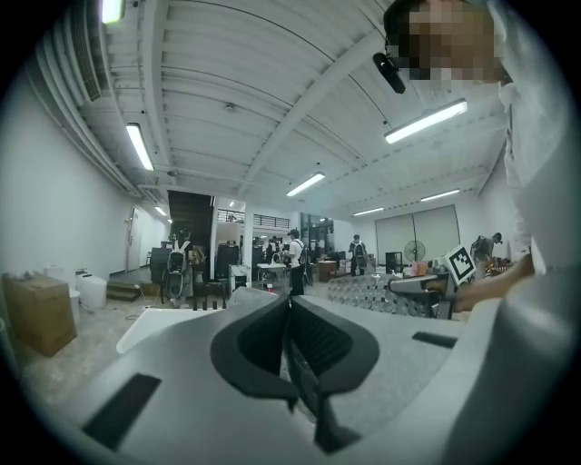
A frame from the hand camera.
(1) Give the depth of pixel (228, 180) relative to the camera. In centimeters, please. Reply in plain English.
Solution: It's 308 cm away.
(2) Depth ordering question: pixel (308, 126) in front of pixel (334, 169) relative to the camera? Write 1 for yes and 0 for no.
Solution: 1
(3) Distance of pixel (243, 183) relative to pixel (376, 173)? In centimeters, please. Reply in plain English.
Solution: Estimated: 311 cm.
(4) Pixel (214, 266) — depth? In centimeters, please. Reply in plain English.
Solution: I'd say 334 cm.
